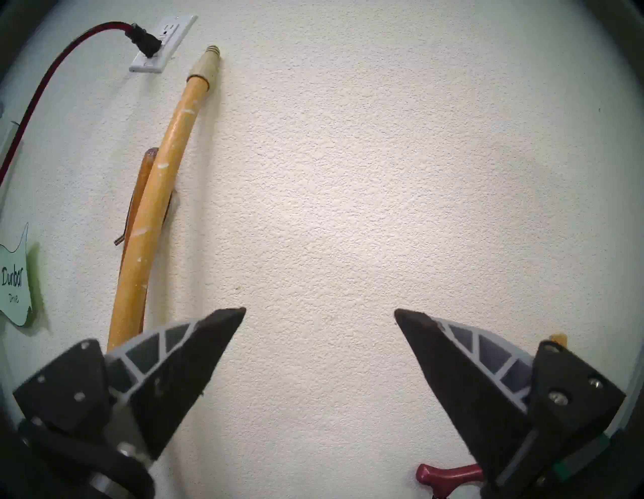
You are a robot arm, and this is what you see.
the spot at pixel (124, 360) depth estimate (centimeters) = 6.3
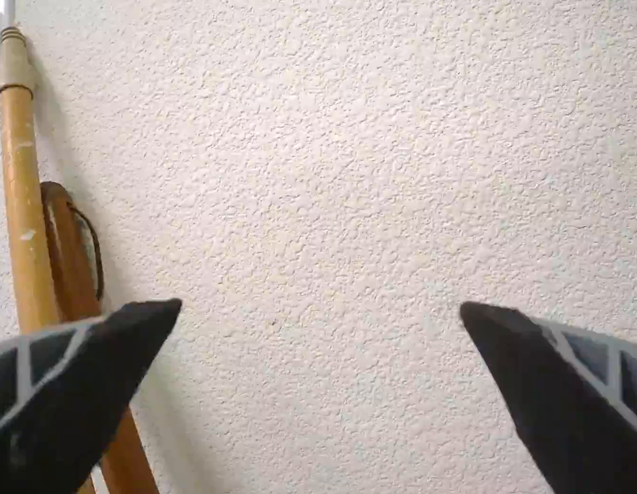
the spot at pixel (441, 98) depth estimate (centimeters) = 25.4
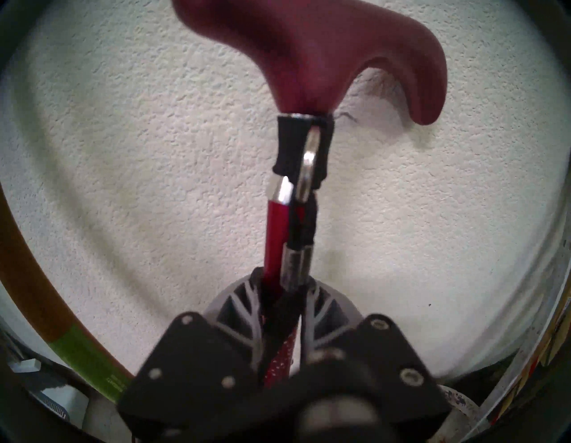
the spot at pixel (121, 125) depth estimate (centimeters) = 10.7
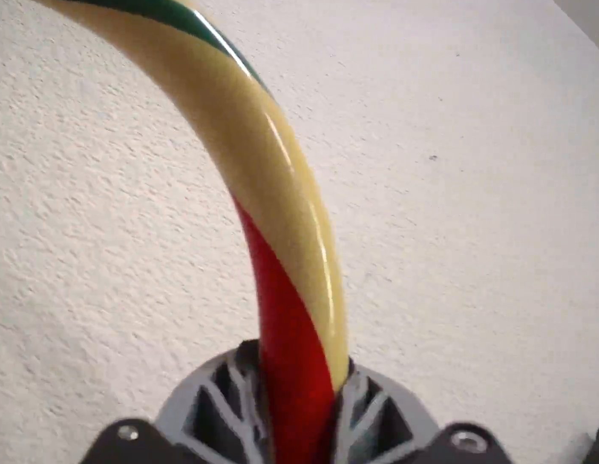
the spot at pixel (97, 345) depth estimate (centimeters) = 17.3
